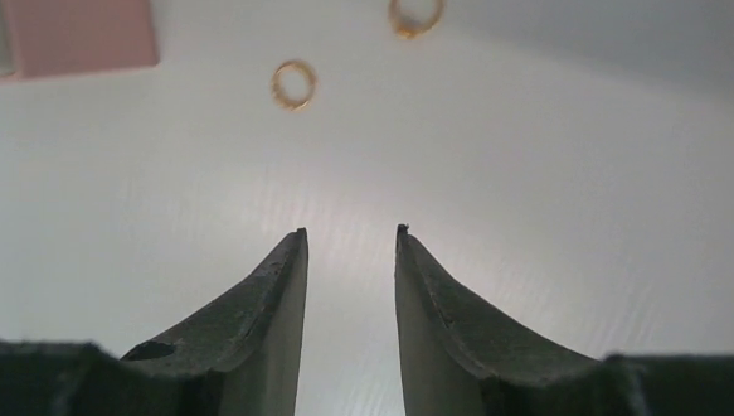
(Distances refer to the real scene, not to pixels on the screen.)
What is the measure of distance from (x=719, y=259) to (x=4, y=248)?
40.0cm

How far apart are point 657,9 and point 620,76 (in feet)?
0.085

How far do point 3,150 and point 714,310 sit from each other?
38.4 centimetres

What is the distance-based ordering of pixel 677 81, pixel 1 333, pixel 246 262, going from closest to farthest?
pixel 677 81 < pixel 246 262 < pixel 1 333

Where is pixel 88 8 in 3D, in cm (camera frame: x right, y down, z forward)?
(-12.0, -8.6, 22.6)

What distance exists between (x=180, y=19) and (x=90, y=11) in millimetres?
43

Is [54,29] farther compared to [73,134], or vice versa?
[73,134]

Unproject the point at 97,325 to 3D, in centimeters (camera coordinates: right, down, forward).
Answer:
(-17.1, 7.4, 34.2)

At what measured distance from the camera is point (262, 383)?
2.93 inches

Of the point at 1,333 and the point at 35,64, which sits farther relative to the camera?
the point at 1,333

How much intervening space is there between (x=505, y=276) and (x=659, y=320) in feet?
0.207

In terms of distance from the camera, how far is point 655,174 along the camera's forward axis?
8.23 inches

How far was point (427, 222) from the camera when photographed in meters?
0.246

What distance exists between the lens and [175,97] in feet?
0.890

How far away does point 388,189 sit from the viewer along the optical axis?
0.813 feet

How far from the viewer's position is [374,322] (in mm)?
272

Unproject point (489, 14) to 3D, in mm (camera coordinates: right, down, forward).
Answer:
(48, -76, 211)

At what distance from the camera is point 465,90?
223mm

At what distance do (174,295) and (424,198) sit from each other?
162 mm

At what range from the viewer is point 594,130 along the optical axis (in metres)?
0.211

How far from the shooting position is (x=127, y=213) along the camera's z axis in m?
0.305

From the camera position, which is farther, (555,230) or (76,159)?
(76,159)

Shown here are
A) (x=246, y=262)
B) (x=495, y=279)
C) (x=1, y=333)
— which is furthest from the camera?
(x=1, y=333)
